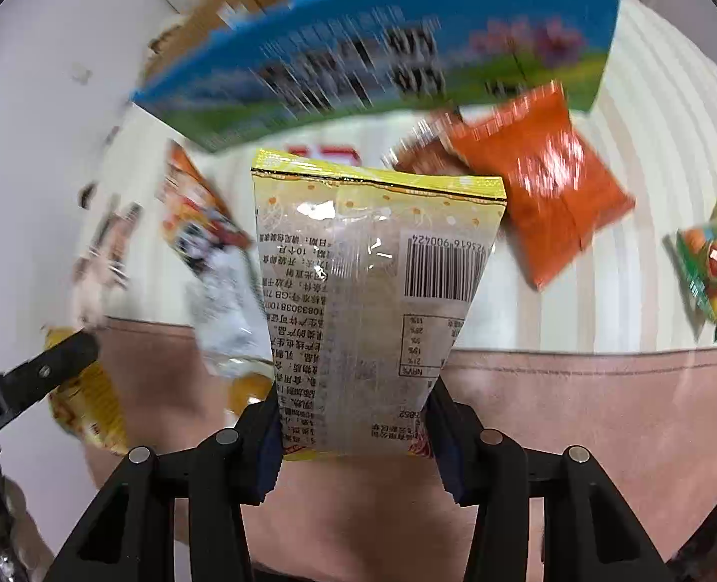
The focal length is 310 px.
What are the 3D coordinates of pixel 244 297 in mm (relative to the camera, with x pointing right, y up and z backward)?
(-90, -5, -232)

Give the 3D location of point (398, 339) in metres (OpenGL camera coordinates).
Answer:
(0.011, -0.013, -0.082)

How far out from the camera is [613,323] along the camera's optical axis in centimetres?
14.3

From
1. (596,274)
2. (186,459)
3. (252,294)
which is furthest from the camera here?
(252,294)

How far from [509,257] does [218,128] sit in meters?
0.268

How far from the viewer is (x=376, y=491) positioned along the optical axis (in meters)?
0.191

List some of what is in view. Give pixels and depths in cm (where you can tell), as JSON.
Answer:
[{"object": "pale yellow snack bag", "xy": [370, 278], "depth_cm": 7.8}, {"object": "orange-red pack", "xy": [546, 183]}, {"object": "yellow Guoba bag", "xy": [90, 404]}, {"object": "green candy pack", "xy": [716, 263]}]

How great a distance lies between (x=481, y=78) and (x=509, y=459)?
224 mm

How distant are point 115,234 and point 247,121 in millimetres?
240

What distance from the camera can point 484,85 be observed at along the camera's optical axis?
17.3 centimetres

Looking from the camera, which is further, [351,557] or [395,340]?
[351,557]

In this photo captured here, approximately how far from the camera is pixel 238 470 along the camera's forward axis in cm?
6.4

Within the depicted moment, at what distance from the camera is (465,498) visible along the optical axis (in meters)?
0.060

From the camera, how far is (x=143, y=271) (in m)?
0.278

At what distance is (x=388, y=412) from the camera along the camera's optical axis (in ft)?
0.296

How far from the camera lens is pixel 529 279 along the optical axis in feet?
0.550

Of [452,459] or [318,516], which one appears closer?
[452,459]

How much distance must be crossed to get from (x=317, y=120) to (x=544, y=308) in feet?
0.743
